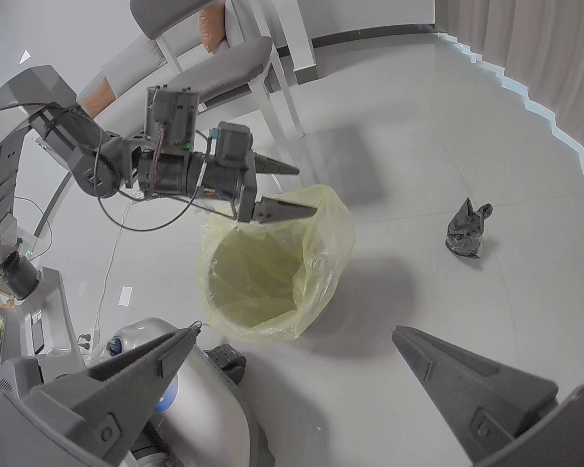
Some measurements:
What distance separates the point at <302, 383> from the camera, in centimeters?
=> 44.5 cm.
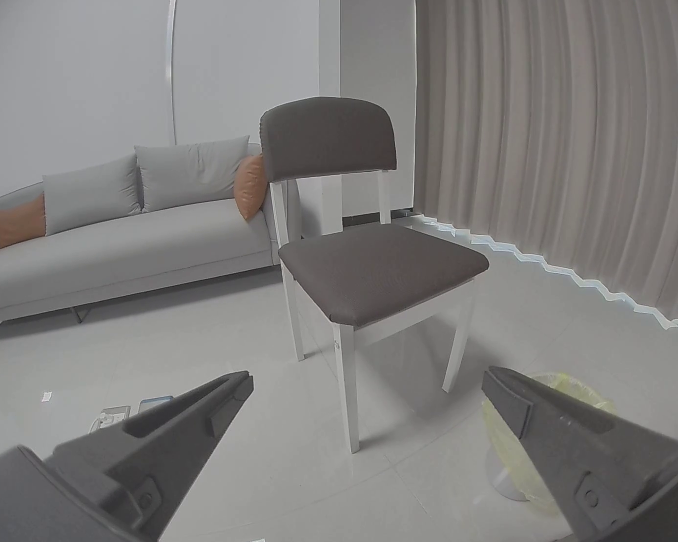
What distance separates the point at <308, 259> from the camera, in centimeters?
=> 53.2 cm.
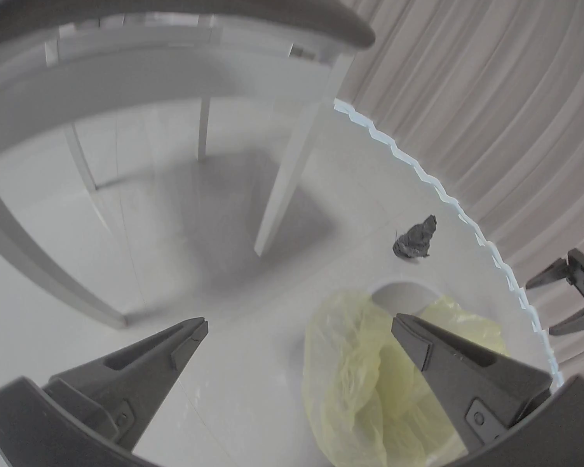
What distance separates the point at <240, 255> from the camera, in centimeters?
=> 45.8 cm.
